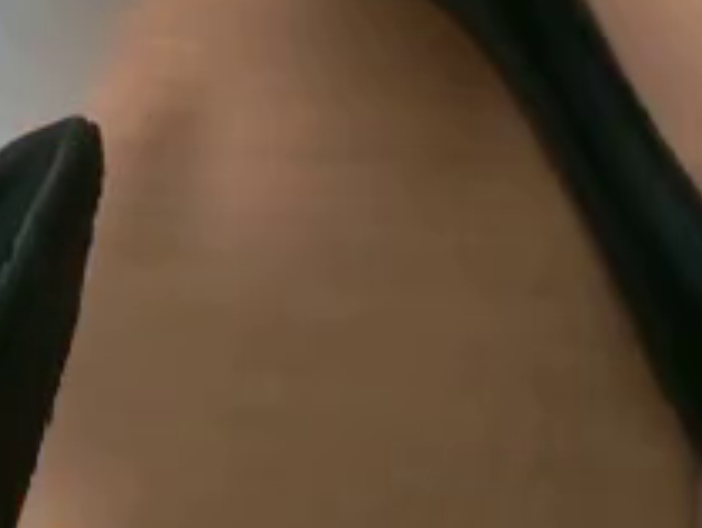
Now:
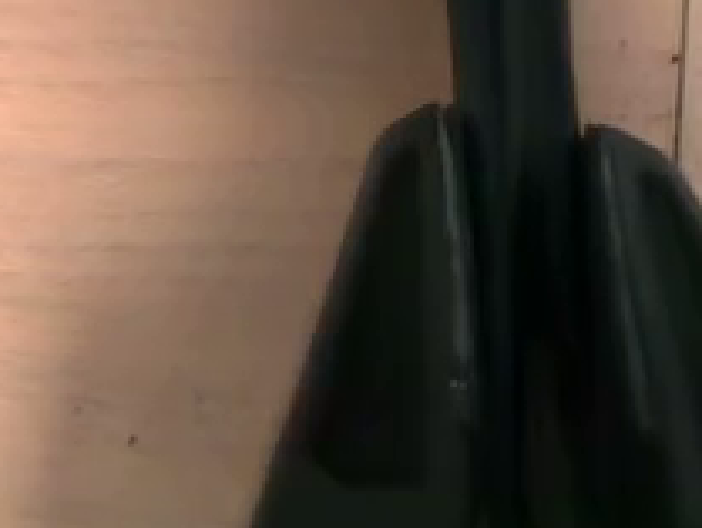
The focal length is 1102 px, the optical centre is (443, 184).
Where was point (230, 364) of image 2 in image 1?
[363, 310]
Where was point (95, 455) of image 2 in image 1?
[258, 377]
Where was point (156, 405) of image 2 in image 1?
[305, 339]
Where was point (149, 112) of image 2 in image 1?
[293, 110]
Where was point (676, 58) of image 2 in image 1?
out of view
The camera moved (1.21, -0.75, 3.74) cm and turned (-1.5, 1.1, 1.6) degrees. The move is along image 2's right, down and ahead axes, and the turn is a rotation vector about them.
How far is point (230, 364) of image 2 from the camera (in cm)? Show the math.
Same point in image 1: (363, 310)
Lens distortion: small
With the camera's turn undone = (363, 310) rotated by (1.5, -1.1, -1.6) degrees = (345, 284)
Parallax in x = 345 - 230 = 115 px
Pixels from centre = 345 - 443 = -98 px
Depth = (focal length × move right - pixels from centre × move ahead) / parallax = (1102 × 1.21 - (-98) × 3.74) / 115 = (1333.42 - (-366.52)) / 115 = 1699.94 / 115 = 14.8 cm
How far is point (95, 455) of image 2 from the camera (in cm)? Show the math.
Same point in image 1: (258, 377)
Lens distortion: small
With the camera's turn undone = (258, 377) rotated by (1.5, -1.1, -1.6) degrees = (242, 353)
Parallax in x = 242 - 95 = 147 px
Pixels from centre = 242 - 443 = -201 px
Depth = (focal length × move right - pixels from centre × move ahead) / parallax = (1102 × 1.21 - (-201) × 3.74) / 147 = (1333.42 - (-751.74)) / 147 = 2085.16 / 147 = 14.2 cm
